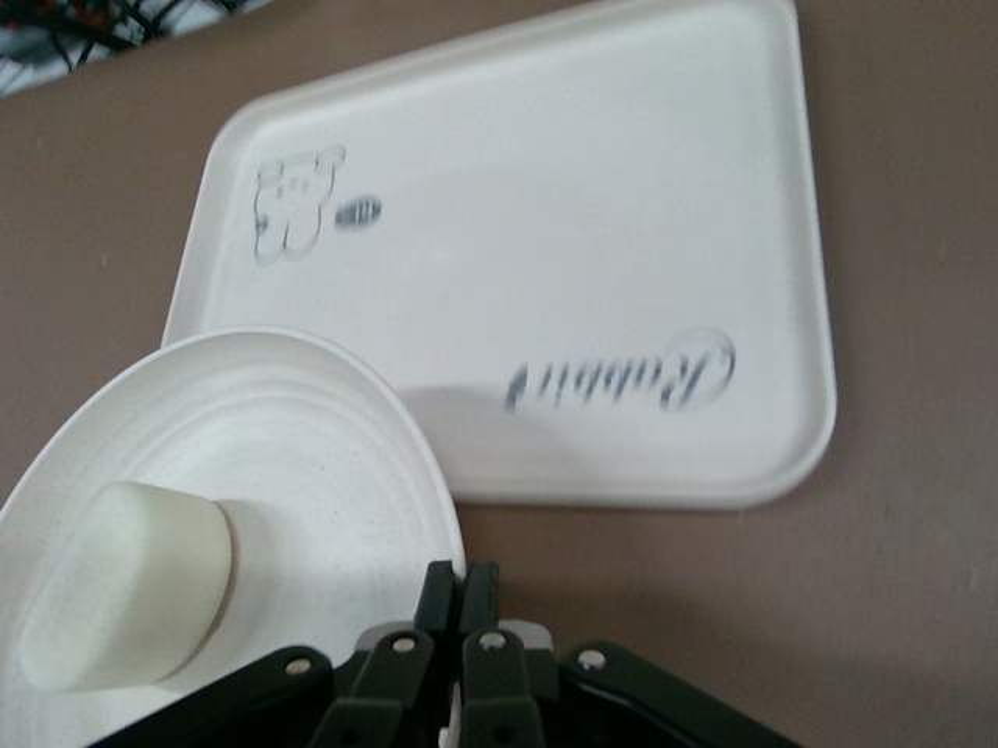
How wide must the gripper open to fit around the bun, in cm?
About 5.1cm.
Which of the plate or the bun is the shorter distance from the camera?
The bun.
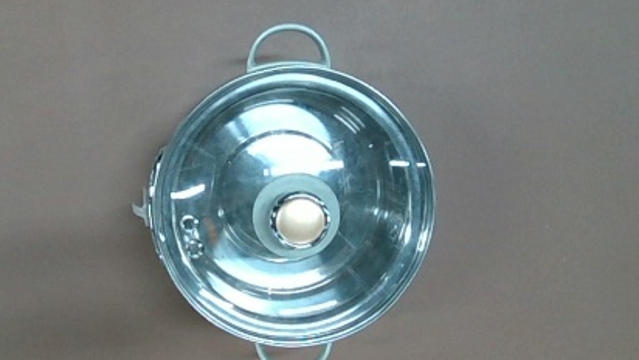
How wide must the gripper open to fit around the lidded pot, in cm?
About 24.1cm.
